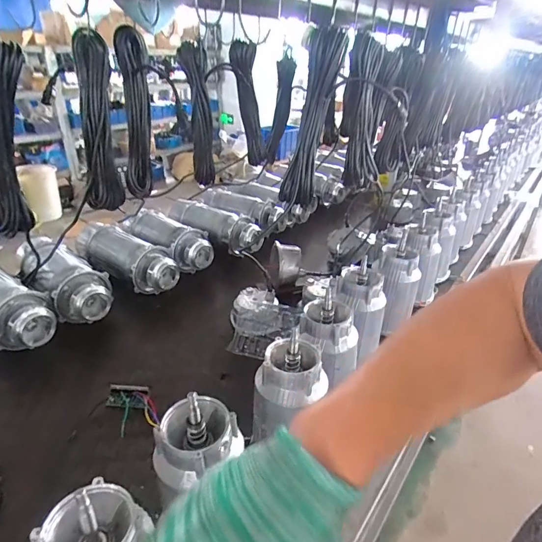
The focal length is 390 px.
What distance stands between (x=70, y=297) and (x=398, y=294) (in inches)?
32.18

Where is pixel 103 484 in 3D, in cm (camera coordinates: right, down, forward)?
(-18.4, 23.5, 43.1)

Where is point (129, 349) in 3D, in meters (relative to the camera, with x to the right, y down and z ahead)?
(-0.357, 0.198, 0.991)

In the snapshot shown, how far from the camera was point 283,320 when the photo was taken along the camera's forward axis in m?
0.98

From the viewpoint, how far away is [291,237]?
62.85 inches

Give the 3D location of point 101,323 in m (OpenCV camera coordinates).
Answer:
(-0.455, 0.142, 1.055)

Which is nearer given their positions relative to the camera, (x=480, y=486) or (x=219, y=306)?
(x=219, y=306)

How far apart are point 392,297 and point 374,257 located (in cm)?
45.4

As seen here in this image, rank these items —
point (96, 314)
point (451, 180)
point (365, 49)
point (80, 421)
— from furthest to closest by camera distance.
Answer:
1. point (451, 180)
2. point (96, 314)
3. point (365, 49)
4. point (80, 421)

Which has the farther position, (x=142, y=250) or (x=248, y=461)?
(x=142, y=250)

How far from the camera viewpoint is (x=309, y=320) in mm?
720

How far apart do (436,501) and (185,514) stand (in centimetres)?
148.5

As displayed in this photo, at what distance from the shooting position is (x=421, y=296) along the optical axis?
3.829ft

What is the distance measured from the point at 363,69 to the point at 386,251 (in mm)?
472

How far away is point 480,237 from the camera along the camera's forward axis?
5.298 ft

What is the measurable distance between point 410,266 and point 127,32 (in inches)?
32.27

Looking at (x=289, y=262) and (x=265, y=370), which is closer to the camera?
(x=265, y=370)

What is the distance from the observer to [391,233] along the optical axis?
150.1 centimetres

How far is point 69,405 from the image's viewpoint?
0.80 metres

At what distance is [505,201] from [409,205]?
59.1 centimetres

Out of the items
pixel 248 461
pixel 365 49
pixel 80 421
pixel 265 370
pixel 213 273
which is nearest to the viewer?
pixel 248 461

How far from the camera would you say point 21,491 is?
0.62 meters

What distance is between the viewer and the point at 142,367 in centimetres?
91.7
